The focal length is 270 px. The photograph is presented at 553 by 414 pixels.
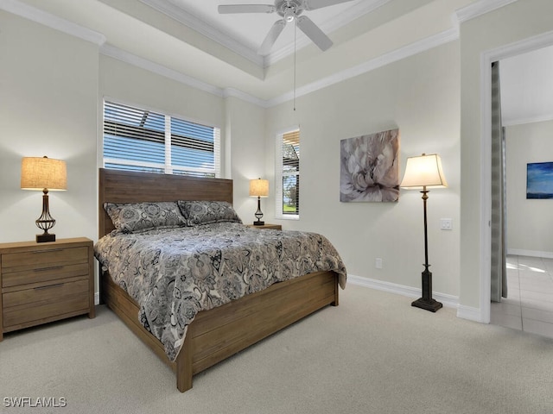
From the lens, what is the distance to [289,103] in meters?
4.59

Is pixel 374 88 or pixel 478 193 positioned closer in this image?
pixel 478 193

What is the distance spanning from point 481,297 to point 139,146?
4.25m

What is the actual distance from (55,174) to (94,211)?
637mm

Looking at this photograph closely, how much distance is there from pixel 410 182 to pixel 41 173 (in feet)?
11.4

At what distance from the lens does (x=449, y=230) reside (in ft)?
9.59

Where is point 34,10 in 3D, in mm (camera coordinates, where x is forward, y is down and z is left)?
(2625, -1897, 2339)

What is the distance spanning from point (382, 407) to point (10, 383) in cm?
220

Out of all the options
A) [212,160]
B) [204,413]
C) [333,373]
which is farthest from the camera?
[212,160]

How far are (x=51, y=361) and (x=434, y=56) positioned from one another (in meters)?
4.45

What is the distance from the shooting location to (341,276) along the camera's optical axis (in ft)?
9.46

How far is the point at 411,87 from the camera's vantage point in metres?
3.19

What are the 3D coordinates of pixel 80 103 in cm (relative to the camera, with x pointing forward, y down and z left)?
(293, -112, 211)

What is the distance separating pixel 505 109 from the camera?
17.1 ft

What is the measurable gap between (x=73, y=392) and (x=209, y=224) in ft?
7.00

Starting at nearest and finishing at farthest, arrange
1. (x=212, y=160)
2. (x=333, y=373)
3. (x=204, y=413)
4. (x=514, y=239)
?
(x=204, y=413) → (x=333, y=373) → (x=212, y=160) → (x=514, y=239)

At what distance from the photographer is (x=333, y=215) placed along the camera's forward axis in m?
3.96

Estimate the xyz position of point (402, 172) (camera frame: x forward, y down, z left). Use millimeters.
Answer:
(3271, -421, -1512)

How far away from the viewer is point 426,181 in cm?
272

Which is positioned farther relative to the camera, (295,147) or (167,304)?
(295,147)

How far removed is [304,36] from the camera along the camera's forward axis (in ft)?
11.2

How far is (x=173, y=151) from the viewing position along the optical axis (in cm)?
401

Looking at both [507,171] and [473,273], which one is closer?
[473,273]
